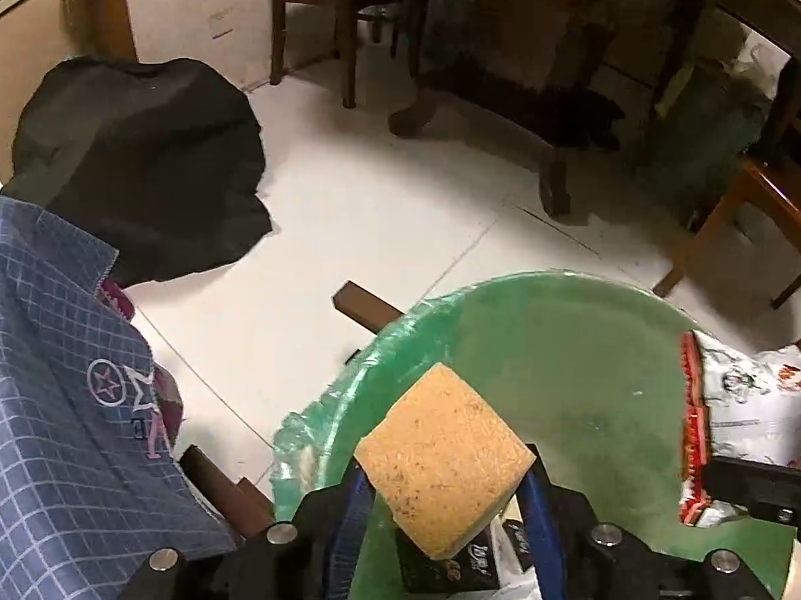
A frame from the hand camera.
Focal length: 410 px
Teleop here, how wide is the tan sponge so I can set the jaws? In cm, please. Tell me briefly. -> About 3.8 cm, judging by the image.
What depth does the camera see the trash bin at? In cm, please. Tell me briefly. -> 23.9 cm, roughly.
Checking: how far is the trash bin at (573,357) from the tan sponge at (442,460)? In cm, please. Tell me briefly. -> approx 16.2 cm
